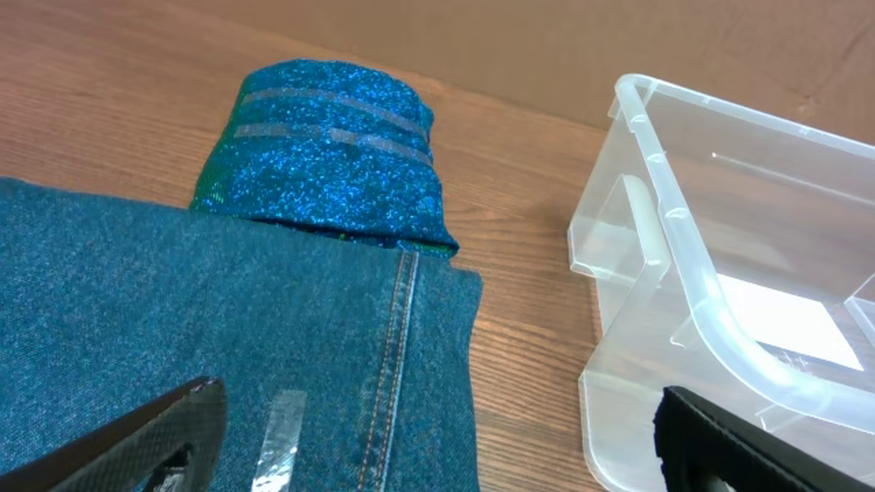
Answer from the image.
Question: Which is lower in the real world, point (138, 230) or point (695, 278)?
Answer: point (138, 230)

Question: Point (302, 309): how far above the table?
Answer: 0.8 inches

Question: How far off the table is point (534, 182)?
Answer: 0.0 inches

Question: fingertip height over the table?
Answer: 5.7 inches

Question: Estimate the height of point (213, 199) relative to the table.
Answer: 0.6 inches

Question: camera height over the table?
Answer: 9.2 inches

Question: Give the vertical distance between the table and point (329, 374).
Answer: 0.8 inches

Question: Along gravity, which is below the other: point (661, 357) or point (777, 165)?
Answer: point (661, 357)

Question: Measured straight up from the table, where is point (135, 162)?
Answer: 0.0 inches

